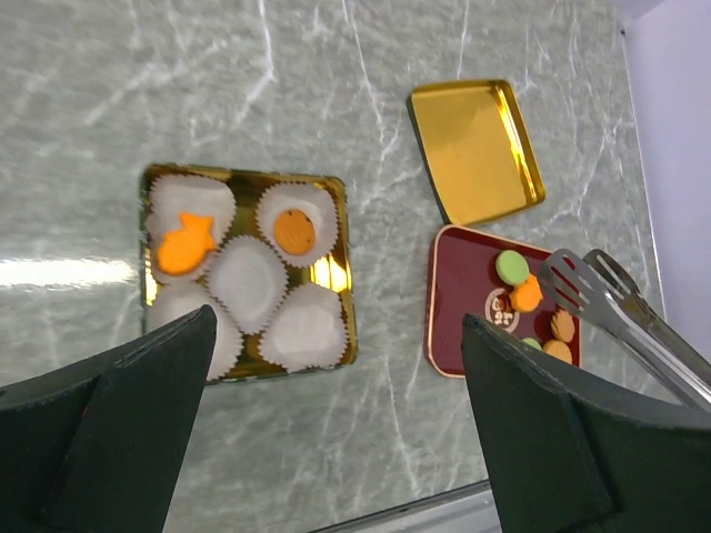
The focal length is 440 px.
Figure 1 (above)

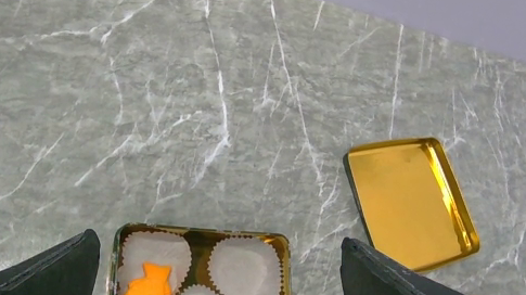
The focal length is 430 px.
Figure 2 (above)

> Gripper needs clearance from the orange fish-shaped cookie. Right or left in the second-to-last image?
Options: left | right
right
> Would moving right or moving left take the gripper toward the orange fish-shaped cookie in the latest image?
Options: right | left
left
